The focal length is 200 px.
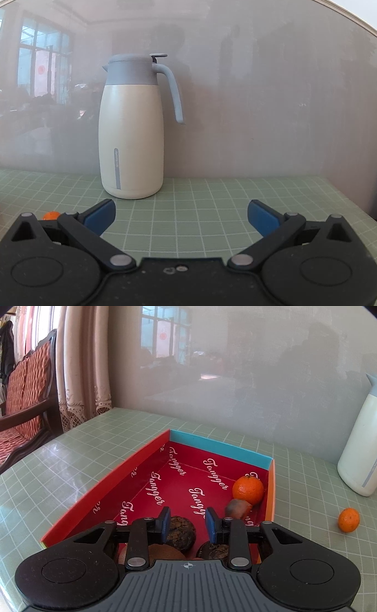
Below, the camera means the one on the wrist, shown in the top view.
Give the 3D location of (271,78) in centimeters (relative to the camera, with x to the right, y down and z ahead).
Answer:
(20.7, -18.3, 45.5)

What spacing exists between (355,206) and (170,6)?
64.2cm

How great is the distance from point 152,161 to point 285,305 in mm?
350

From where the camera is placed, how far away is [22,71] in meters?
0.395

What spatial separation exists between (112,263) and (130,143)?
1.000ft

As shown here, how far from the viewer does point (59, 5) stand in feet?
1.160

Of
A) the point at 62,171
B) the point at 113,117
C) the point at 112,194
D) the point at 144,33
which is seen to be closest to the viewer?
the point at 113,117

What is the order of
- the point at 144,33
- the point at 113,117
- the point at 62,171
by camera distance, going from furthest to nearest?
the point at 62,171 > the point at 144,33 > the point at 113,117

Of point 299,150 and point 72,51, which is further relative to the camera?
point 299,150

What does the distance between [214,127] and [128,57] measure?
25.5 cm

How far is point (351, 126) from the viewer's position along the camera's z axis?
1.667 feet

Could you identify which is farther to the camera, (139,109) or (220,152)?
(220,152)

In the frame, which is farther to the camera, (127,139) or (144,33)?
(144,33)

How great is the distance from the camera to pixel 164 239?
0.920 ft

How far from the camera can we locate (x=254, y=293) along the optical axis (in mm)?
42

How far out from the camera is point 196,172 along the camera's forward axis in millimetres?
505

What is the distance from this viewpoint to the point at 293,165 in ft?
1.716

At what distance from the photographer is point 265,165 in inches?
20.35

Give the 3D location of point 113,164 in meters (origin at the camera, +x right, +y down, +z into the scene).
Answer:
(-0.134, 0.020, 0.350)

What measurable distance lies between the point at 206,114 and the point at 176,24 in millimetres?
224

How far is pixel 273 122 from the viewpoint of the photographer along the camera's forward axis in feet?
1.596

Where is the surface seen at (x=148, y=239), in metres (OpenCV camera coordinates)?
(-0.058, 0.125, 0.275)

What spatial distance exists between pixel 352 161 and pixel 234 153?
1.518ft
